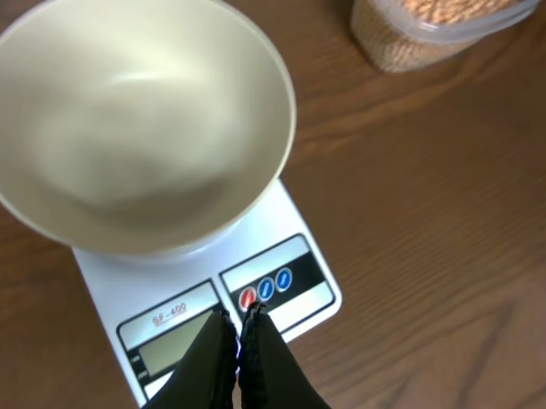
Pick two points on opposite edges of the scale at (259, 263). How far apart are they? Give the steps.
Physical size ≈ 15.2 cm
Edge pixels: (104, 329), (312, 238)
Size in the image = √((312 - 104)² + (329 - 238)²) = 227 px
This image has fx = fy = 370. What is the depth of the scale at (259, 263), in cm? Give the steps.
Distance from the camera = focal length × physical size / size in the image = 370 × 15.2 / 227 = 24.8 cm
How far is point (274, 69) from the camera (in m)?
0.21
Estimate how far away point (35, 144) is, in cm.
22.5
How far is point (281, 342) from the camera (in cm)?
7.7
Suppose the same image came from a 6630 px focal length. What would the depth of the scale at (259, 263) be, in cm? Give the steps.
Distance from the camera = focal length × physical size / size in the image = 6630 × 15.2 / 227 = 443.9 cm
